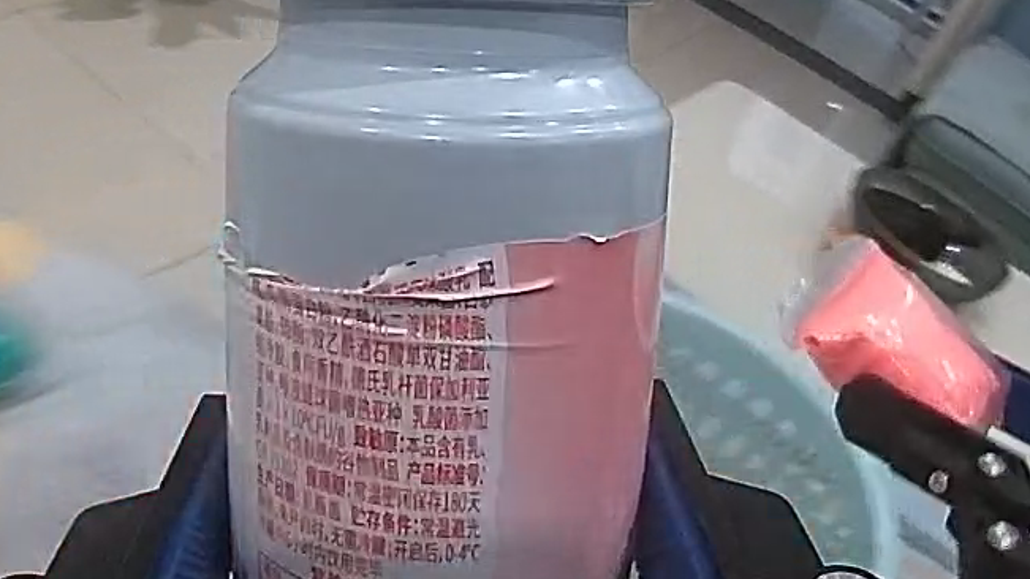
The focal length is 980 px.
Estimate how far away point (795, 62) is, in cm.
301.6
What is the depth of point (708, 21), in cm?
304.9
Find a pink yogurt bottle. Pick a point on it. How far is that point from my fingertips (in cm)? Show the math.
Where the fingertips would meet: at (437, 428), depth ≈ 13.1 cm
Pink yogurt bottle: at (446, 393), depth ≈ 8.5 cm
Ahead = object depth − fingertip depth = 8.5 − 13.1 = -4.6 cm
Right of the fingertips ≈ 0.1 cm
Down from the fingertips ≈ -1.5 cm
Distance = √(ahead² + right² + down²) = √((-4.6)² + 0.1² + (-1.5)²) = 4.8 cm
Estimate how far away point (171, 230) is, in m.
1.477
